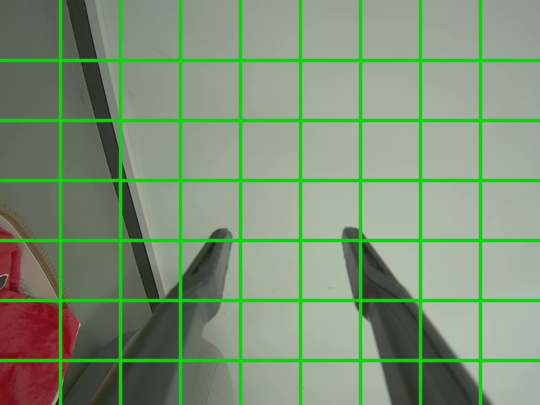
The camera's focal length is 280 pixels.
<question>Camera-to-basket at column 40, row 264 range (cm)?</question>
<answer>37.6</answer>
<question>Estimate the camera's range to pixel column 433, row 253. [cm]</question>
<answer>71.3</answer>
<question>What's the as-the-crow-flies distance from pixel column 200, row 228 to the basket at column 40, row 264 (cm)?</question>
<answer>40.7</answer>
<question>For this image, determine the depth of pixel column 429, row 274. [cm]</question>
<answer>74.1</answer>
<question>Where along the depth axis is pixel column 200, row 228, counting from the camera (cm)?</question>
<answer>76.2</answer>
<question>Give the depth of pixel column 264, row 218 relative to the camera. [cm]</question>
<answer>72.8</answer>
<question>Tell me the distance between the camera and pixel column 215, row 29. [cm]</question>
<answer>56.0</answer>
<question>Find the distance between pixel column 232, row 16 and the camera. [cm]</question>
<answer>54.7</answer>
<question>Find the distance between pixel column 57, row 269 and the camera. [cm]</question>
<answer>56.1</answer>
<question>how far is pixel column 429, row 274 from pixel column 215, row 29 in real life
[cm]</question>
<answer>80.5</answer>
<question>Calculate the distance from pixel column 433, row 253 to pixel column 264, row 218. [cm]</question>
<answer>46.8</answer>
